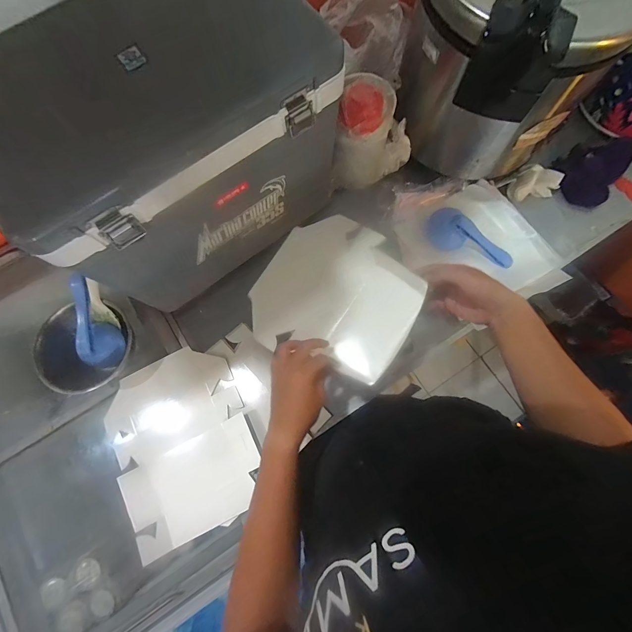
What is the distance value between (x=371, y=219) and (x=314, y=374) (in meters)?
0.444

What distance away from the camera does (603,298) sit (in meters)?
1.369

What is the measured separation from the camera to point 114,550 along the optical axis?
2.191ft

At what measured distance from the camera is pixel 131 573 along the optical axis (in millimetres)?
676

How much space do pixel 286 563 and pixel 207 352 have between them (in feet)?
1.414

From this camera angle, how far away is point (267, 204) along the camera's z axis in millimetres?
601

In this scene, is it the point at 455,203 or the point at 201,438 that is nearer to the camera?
the point at 201,438

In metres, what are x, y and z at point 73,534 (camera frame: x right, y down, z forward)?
(-0.500, 0.449, 0.658)

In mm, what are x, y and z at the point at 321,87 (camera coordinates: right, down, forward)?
(8, -324, 454)

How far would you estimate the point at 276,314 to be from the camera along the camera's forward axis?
1.916 ft

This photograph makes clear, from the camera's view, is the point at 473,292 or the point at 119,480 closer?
the point at 473,292

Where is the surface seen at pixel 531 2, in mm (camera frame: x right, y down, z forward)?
(285, -414, 423)

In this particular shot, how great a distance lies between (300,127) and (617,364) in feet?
4.971

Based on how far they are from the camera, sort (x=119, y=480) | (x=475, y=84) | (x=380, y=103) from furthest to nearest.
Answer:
(x=119, y=480) > (x=380, y=103) > (x=475, y=84)

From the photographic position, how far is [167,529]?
0.614 m

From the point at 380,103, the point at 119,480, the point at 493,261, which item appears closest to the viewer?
the point at 380,103

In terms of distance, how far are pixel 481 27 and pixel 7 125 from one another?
65.6cm

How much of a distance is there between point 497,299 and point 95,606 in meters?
0.925

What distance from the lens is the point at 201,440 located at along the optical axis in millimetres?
663

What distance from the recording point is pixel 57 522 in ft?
2.172

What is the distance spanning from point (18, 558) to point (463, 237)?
3.751 ft

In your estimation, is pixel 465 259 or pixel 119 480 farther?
pixel 465 259

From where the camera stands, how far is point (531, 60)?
0.458m
